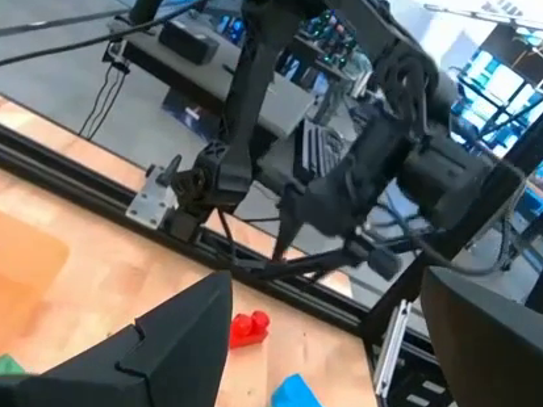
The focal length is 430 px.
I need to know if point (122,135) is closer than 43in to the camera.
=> No
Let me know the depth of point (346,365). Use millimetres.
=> Maybe 641mm.
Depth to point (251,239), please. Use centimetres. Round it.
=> I'd say 78cm.
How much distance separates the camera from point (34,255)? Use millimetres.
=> Its depth is about 449mm.
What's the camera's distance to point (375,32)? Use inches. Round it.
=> Point (375,32) sits about 17in away.
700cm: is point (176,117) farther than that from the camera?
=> No
